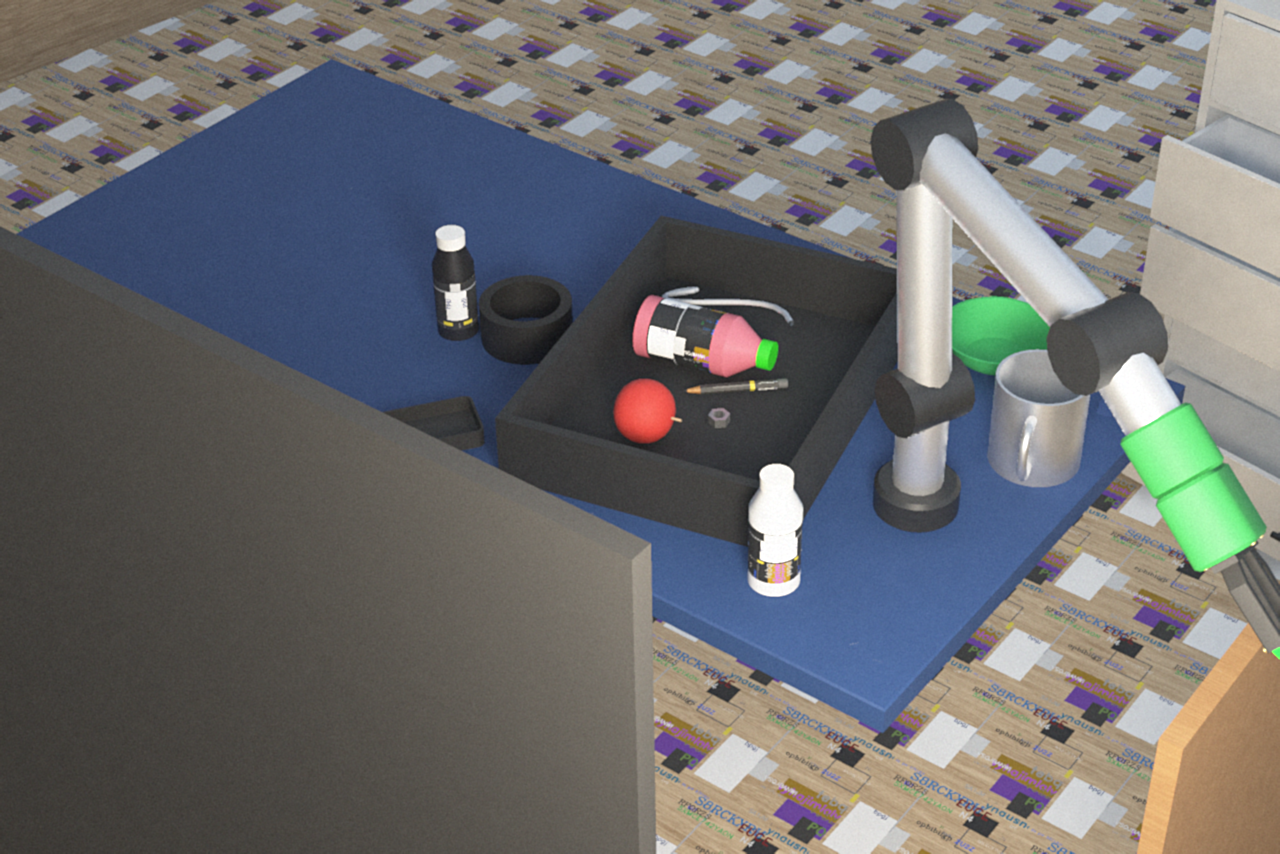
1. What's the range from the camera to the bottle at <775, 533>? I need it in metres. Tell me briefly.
The camera is 1.90 m from the bottle at <775, 533>.
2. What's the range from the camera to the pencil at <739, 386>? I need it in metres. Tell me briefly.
The camera is 2.19 m from the pencil at <739, 386>.
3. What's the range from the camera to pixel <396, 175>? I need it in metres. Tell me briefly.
The camera is 2.56 m from pixel <396, 175>.
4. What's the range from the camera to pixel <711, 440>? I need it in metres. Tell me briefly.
The camera is 2.13 m from pixel <711, 440>.
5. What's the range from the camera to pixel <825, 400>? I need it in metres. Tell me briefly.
The camera is 2.18 m from pixel <825, 400>.
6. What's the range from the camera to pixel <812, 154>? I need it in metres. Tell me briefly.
The camera is 4.33 m from pixel <812, 154>.
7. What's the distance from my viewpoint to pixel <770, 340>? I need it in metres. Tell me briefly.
The depth is 2.27 m.
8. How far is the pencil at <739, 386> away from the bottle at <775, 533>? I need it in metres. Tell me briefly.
They're about 0.32 m apart.
